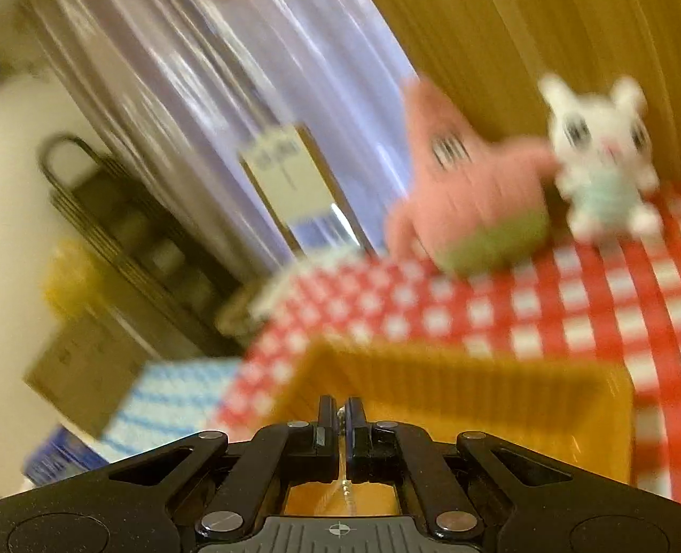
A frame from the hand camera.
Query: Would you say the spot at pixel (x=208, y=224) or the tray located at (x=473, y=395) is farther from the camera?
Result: spot at pixel (x=208, y=224)
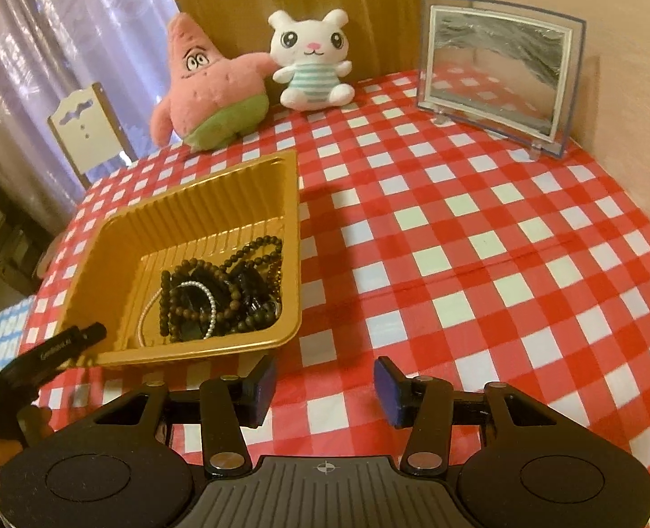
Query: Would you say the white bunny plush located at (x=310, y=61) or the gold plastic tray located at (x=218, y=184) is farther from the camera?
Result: white bunny plush
